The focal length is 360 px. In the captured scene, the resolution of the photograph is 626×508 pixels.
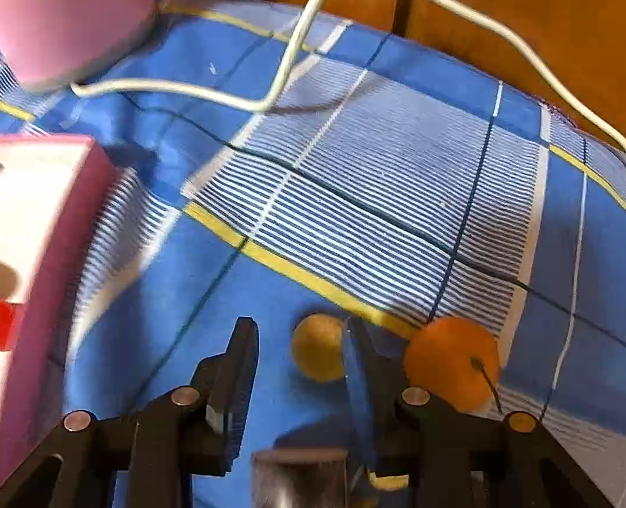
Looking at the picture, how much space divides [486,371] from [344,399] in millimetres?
58

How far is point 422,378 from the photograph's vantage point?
4.94 inches

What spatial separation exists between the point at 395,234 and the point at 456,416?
11.0cm

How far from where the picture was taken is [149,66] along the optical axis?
0.704 feet

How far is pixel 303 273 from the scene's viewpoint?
0.161 meters

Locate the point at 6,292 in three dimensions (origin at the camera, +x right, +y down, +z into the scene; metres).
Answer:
(-0.164, 0.024, 0.141)

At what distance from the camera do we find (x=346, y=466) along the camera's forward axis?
10.7 cm

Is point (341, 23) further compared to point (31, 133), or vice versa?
point (341, 23)

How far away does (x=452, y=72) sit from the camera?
0.225 m

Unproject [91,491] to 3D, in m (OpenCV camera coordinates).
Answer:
(-0.043, 0.049, 0.051)

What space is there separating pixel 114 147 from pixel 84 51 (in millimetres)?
100

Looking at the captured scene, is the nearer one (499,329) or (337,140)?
(499,329)

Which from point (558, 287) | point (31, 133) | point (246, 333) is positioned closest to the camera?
point (246, 333)

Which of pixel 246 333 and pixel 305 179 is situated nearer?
pixel 246 333

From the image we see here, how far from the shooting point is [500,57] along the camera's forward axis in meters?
0.233

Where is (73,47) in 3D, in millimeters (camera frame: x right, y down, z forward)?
(-172, -146, 185)

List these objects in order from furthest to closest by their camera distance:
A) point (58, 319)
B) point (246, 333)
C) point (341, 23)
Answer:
point (341, 23), point (58, 319), point (246, 333)

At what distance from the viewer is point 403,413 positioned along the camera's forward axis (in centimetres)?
7.6

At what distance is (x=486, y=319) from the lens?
156 mm

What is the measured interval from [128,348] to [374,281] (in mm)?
112

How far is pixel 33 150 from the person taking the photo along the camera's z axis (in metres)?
0.161

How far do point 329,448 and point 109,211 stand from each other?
0.483 feet
